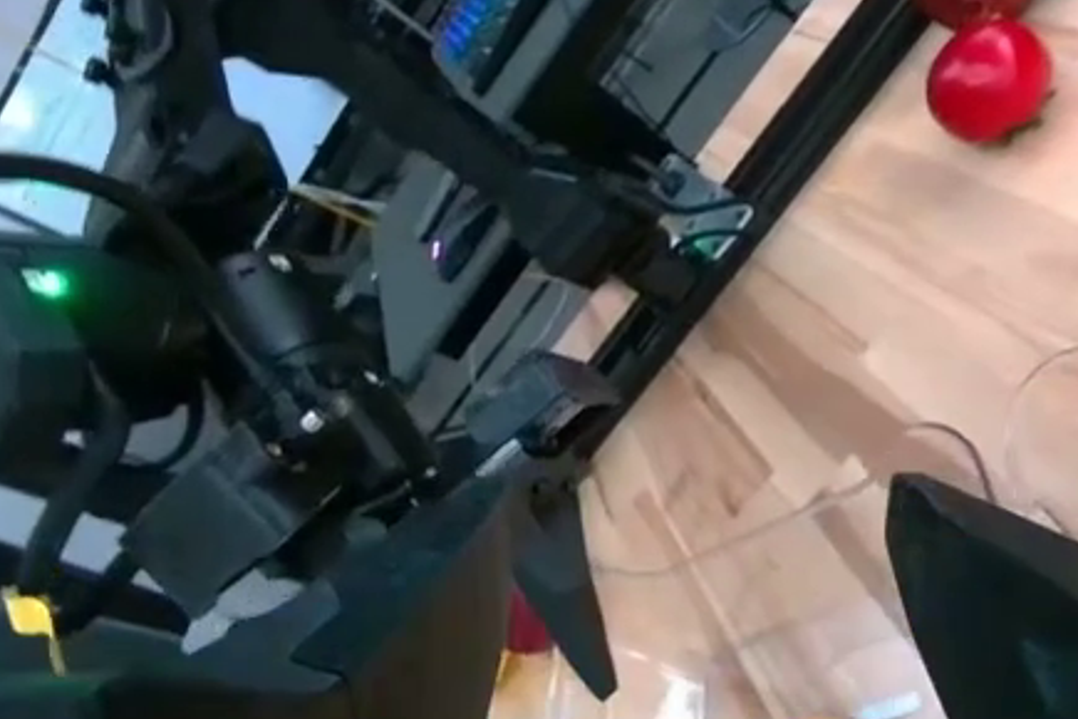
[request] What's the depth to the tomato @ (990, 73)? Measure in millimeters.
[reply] About 467 mm.
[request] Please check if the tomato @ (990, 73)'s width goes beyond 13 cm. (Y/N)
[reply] N.
